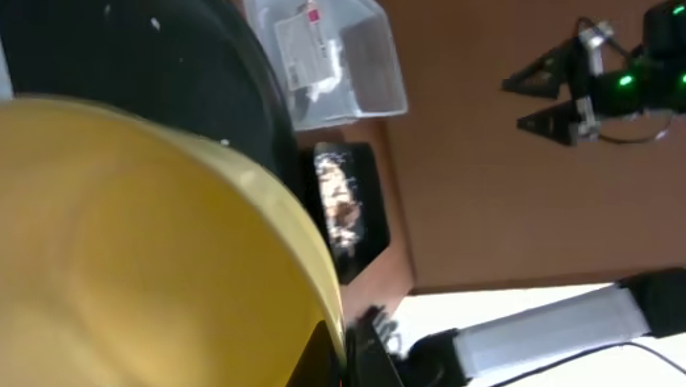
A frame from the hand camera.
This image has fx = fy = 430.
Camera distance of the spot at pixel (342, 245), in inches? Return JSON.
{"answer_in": 25.4}
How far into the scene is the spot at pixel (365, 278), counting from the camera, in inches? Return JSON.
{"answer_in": 29.1}
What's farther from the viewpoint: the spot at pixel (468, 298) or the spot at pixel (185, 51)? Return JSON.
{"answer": "spot at pixel (468, 298)"}
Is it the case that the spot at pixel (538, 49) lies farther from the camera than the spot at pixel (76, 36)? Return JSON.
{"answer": true}
